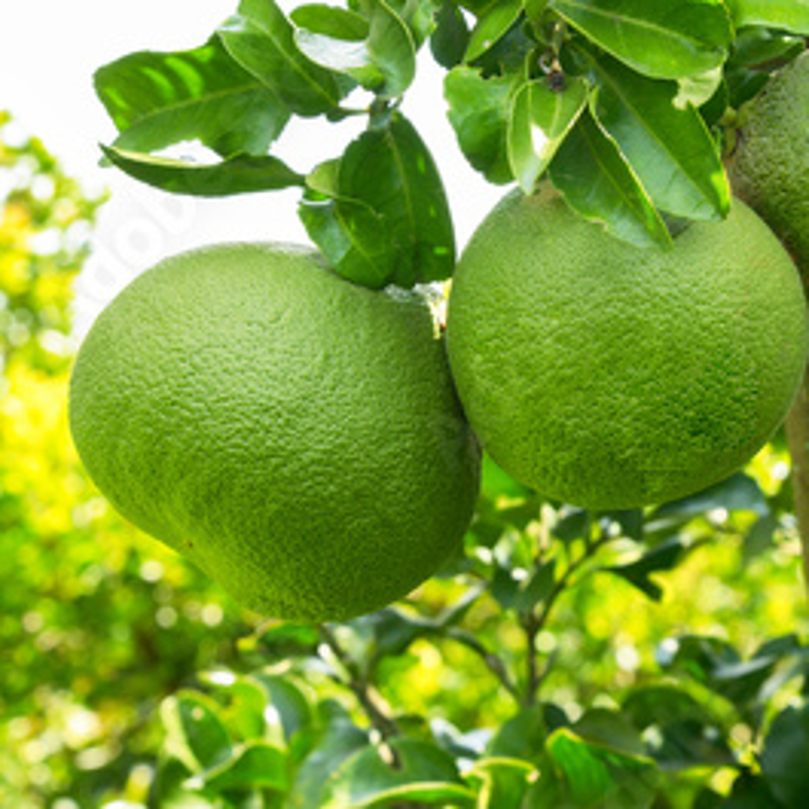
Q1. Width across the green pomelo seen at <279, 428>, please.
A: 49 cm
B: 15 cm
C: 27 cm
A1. B

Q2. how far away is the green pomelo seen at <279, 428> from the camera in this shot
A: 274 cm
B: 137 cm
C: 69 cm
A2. C

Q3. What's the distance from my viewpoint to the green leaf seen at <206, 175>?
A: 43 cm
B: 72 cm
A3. B

